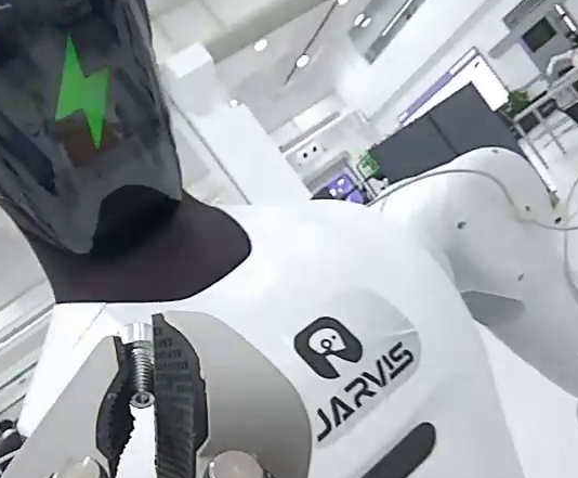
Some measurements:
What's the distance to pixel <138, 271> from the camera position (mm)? ~341 millimetres
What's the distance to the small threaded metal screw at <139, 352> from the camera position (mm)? ~117 millimetres
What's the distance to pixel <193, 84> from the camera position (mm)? ~4885 millimetres
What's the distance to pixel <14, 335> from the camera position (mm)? ~5788 millimetres
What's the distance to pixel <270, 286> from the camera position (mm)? ~304 millimetres
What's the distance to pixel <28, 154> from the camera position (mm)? ~309 millimetres
